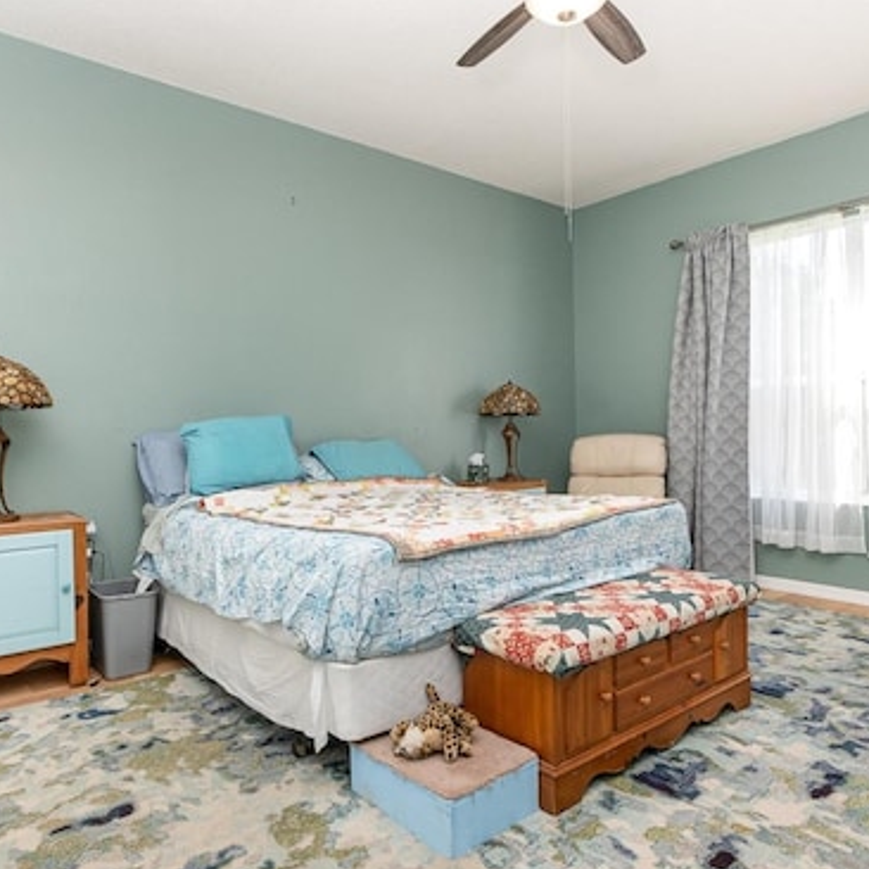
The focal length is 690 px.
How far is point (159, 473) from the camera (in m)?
3.35
